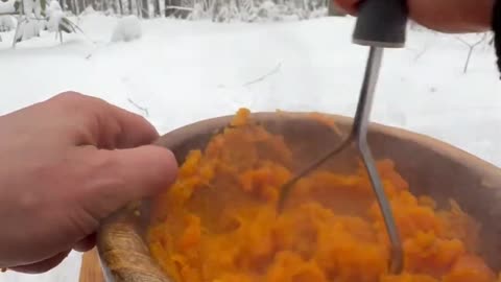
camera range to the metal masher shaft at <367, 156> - 0.67m
